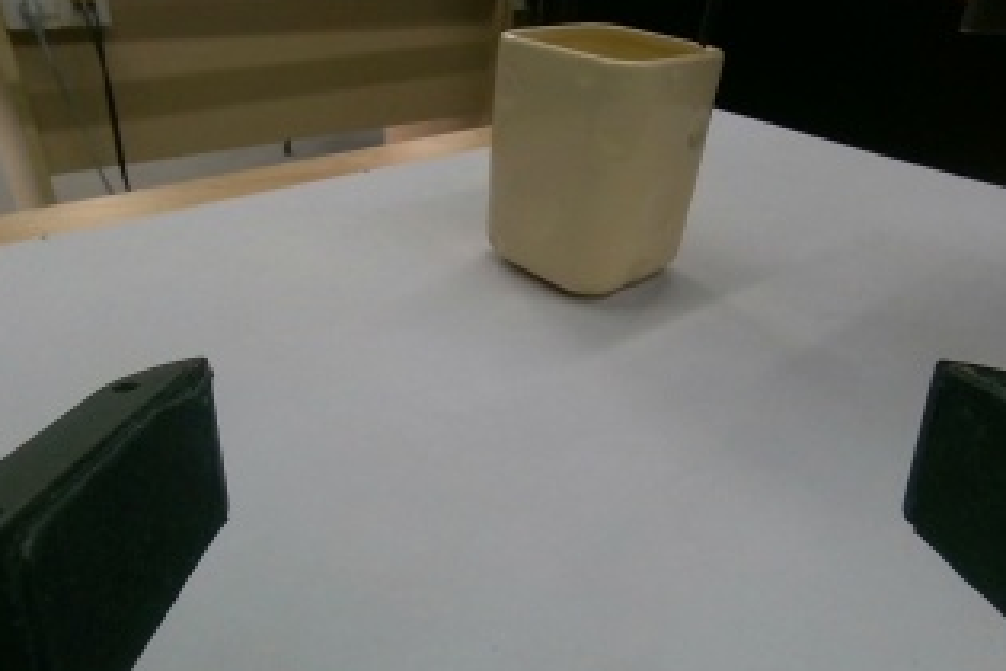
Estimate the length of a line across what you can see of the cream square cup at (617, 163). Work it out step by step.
Real size ≈ 9.9 cm
Endpoints: (494, 139), (694, 179)
Size in the image = sqrt((694 - 494)^2 + (179 - 139)^2) = 204 px
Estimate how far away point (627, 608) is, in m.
0.20
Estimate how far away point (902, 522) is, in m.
0.23
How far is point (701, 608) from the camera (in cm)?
20.0
